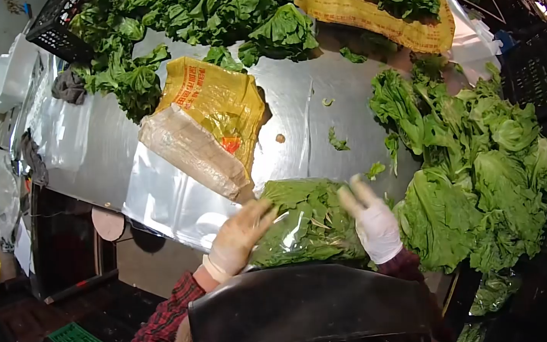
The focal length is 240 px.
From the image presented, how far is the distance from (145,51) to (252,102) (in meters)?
0.496

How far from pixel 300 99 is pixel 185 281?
1.766ft

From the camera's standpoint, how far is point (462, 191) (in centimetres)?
43.9

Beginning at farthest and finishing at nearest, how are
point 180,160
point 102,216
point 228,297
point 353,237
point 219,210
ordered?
point 102,216 > point 219,210 > point 180,160 > point 353,237 > point 228,297

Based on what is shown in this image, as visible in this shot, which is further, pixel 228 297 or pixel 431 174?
pixel 431 174

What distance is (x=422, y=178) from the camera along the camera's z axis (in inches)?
18.49

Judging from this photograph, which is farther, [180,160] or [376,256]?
[180,160]

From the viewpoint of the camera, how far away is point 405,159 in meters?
0.595

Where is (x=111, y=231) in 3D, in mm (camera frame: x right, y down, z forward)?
(-892, 317, 1040)

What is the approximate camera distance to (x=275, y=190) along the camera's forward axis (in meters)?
0.496

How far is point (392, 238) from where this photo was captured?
1.207 feet

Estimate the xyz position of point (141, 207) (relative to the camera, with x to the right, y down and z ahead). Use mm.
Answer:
(-407, 106, 640)

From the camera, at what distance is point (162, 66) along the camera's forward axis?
0.702m

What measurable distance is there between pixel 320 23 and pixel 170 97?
0.544m

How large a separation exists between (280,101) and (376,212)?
16.47 inches

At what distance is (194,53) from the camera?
2.272 feet

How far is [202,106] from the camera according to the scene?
2.094ft

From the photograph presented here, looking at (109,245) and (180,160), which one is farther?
(109,245)

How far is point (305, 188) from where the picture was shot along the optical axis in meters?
0.469

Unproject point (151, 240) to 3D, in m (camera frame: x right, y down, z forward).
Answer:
(-0.877, 0.481, 1.474)

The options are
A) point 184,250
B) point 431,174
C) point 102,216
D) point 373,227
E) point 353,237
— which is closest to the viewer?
point 373,227

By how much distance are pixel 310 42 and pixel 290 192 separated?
0.445m

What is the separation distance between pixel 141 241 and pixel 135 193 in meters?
1.091
